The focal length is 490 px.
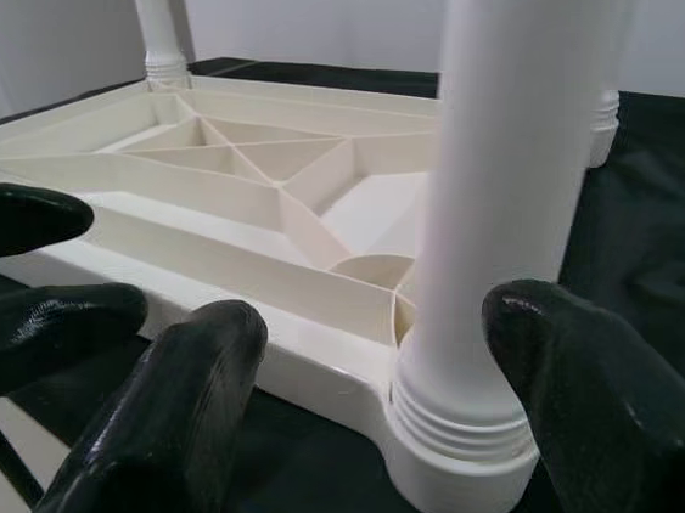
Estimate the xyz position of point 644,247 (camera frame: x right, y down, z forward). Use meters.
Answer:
(0.193, -0.006, 0.316)

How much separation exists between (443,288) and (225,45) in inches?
33.44

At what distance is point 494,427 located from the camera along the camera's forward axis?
142 millimetres

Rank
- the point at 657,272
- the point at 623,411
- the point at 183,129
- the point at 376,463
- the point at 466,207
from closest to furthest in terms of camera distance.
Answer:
the point at 623,411, the point at 466,207, the point at 376,463, the point at 657,272, the point at 183,129

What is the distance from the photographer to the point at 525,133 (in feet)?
0.36

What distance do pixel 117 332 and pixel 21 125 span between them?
0.41m

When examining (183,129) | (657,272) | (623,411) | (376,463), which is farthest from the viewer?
(183,129)

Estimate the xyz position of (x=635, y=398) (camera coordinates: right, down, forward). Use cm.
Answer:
(3.6, 1.7, 6.1)

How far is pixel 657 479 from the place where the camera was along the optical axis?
57 mm

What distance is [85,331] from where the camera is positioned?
139 mm

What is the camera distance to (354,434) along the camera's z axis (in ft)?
0.64

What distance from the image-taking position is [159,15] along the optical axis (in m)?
0.56

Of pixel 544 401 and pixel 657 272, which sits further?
pixel 657 272

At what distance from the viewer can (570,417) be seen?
0.07 m

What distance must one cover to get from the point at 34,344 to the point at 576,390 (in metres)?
0.13

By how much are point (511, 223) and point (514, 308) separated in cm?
3.5

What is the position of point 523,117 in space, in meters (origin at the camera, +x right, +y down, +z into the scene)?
(0.040, -0.031, 0.109)

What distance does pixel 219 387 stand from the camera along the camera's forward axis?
0.235 ft

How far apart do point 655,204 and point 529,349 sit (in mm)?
350

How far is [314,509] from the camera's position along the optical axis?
17.0 centimetres

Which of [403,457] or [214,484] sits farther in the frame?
[403,457]

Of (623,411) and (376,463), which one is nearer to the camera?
(623,411)
